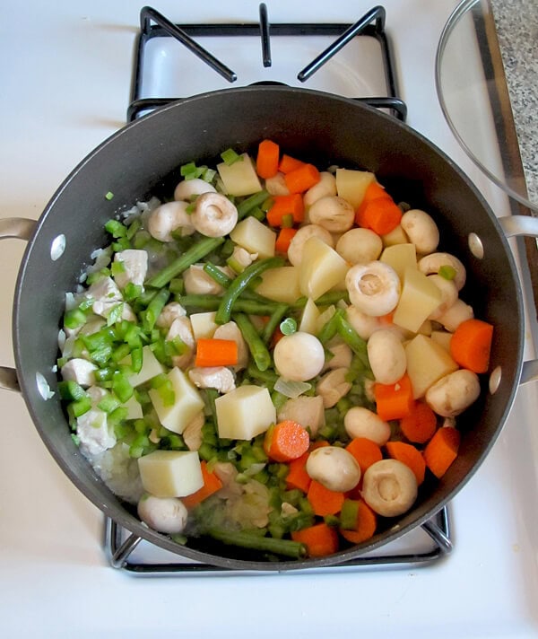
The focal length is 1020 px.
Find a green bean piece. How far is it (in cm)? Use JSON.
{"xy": [260, 543], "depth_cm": 58.0}
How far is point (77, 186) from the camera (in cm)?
61.0
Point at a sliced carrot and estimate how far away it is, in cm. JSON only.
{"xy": [472, 345], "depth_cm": 60.4}
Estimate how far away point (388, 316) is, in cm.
62.4
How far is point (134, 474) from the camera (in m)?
0.610
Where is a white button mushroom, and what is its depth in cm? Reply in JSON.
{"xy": [389, 487], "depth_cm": 57.9}
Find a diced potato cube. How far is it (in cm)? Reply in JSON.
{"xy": [180, 404], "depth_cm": 60.7}
